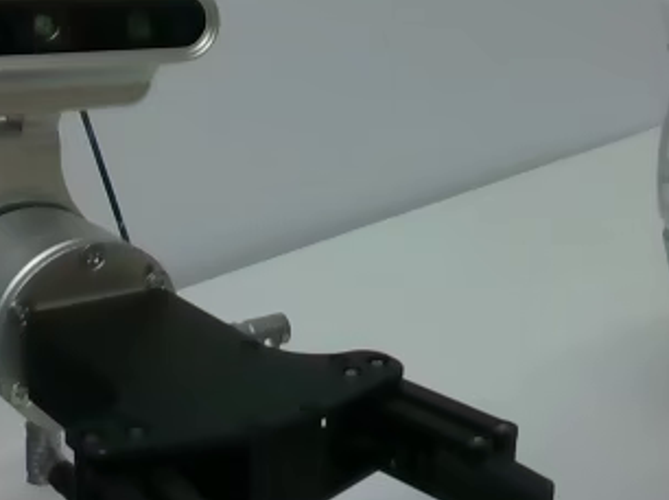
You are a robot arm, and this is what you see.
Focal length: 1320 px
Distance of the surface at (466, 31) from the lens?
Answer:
86.3 centimeters.
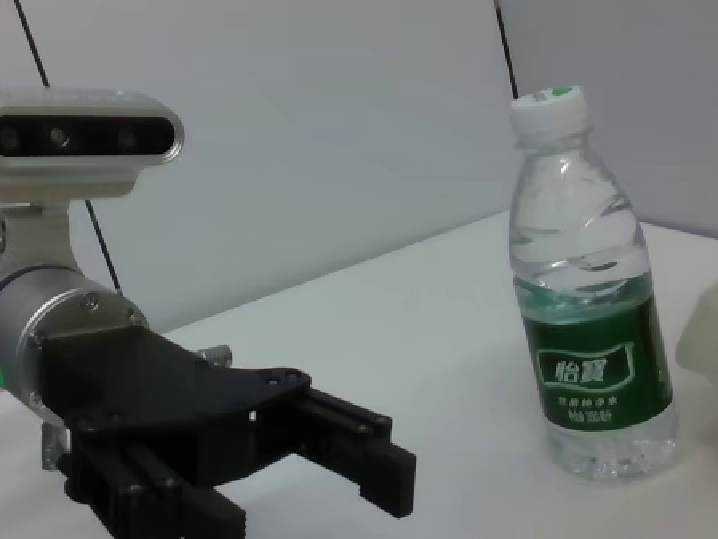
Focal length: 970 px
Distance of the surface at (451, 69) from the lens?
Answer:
88.8 centimeters.
